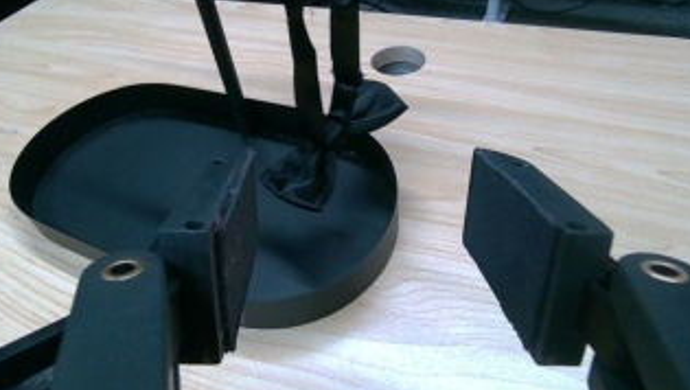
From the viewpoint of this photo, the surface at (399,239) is 29.8 centimeters away.
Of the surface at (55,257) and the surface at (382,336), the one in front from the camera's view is the surface at (382,336).
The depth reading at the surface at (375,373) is 24.5 centimeters.
